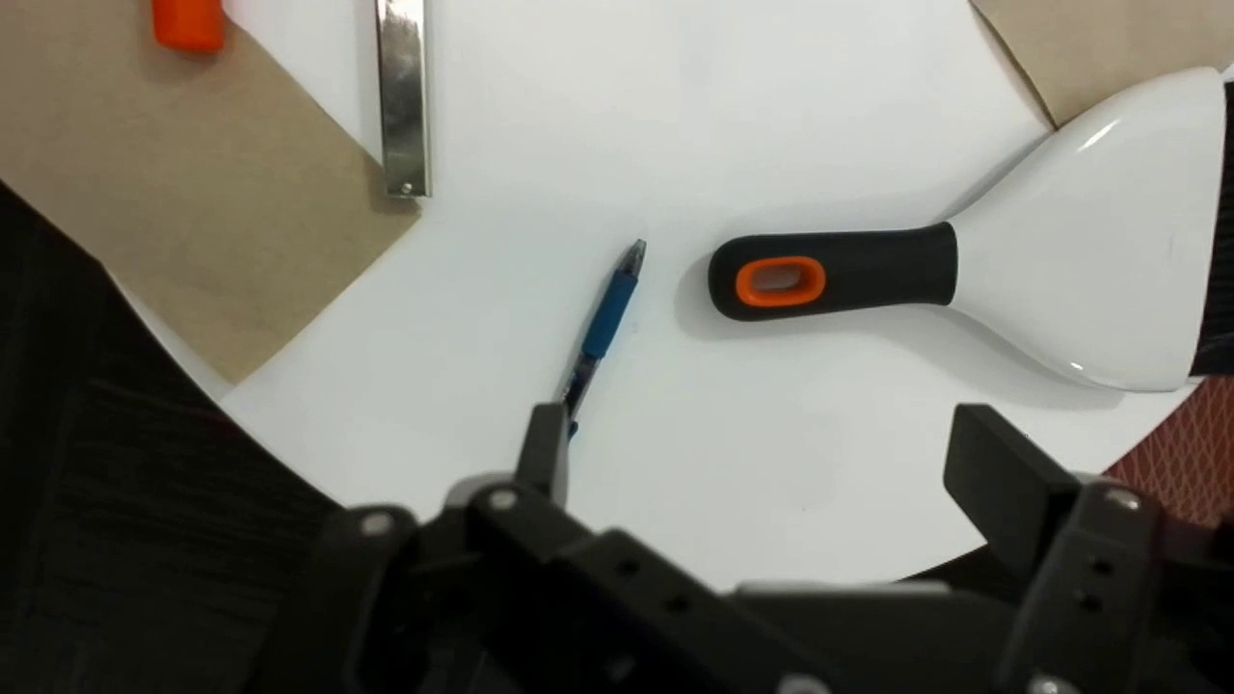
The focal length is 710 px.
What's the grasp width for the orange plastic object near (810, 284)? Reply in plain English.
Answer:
I'd estimate 0.9 inches.
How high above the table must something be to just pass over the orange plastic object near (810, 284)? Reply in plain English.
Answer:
Its top is 1.0 inches up.
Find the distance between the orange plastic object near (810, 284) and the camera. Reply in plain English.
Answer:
Around 11.9 inches.
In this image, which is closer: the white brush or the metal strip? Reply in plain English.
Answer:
The nearer one is the metal strip.
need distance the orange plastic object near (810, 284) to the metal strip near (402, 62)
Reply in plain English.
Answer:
Best guess: 7.3 inches.
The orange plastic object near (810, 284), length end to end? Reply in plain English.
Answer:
About 1.5 inches.
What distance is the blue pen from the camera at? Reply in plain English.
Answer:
12.1 inches or so.
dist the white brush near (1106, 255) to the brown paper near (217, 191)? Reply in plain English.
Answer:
Looks like 14.7 inches.
